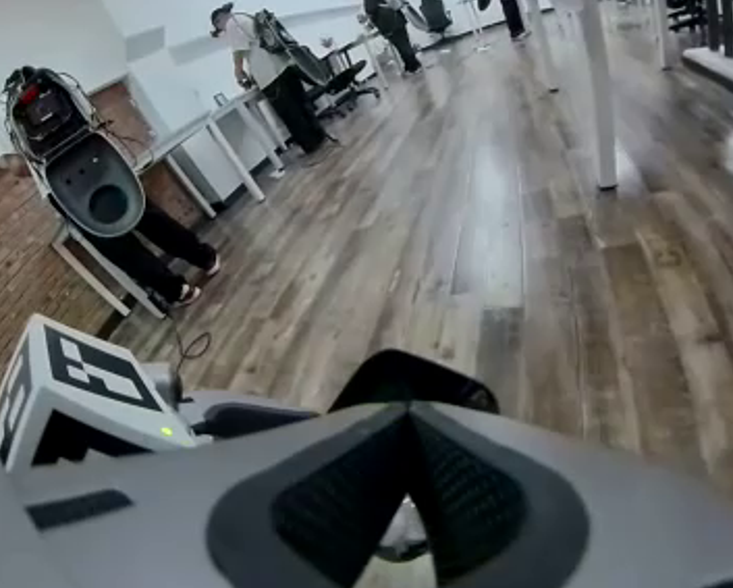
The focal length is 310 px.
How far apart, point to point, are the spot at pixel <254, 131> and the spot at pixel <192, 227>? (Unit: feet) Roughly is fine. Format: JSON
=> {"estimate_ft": 3}
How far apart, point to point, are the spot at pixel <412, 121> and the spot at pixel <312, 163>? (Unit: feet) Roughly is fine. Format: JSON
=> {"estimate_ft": 3}
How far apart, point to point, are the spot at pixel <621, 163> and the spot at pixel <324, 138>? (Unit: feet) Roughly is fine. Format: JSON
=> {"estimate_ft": 9}
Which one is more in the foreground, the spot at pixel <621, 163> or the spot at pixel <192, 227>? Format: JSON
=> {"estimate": "spot at pixel <621, 163>"}
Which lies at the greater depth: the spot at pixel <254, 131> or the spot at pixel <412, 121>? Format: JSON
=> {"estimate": "spot at pixel <254, 131>"}
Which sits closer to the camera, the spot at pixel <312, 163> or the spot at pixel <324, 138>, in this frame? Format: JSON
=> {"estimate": "spot at pixel <312, 163>"}
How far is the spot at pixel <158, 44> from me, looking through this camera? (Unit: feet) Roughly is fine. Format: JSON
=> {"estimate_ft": 6}
